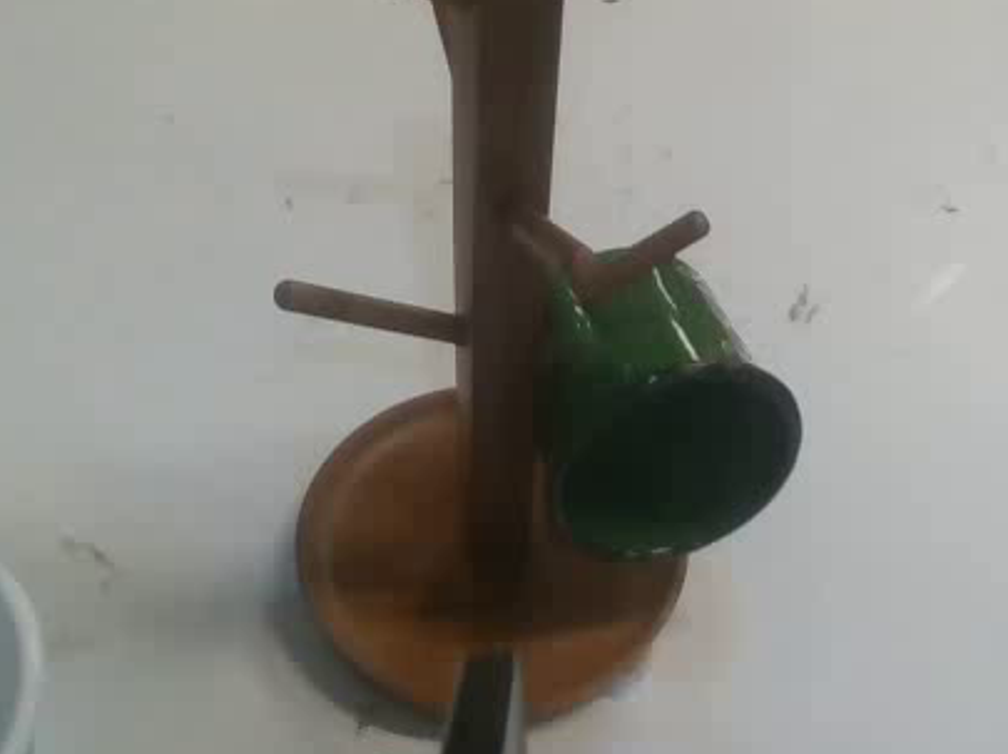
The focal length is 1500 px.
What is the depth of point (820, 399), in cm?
65.4
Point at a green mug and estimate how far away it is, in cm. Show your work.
Position in the image: (668, 436)
Edge pixels: (541, 426), (787, 390)
Apparent size = sqrt((787 - 541)**2 + (426 - 390)**2) = 249 px
Actual size ~ 8.2 cm
Distance from the camera = focal length * actual size / apparent size = 1500 * 8.2 / 249 = 49.4 cm
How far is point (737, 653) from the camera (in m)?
0.574
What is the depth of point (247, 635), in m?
0.564
